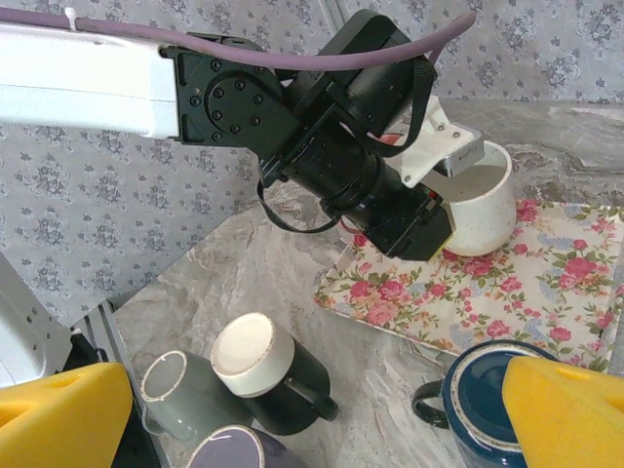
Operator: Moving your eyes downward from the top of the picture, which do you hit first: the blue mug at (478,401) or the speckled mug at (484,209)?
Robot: the speckled mug
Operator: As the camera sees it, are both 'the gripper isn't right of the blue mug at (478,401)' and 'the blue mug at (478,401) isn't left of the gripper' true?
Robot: yes
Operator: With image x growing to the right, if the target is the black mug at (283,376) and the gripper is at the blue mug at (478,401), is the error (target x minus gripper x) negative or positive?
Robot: negative
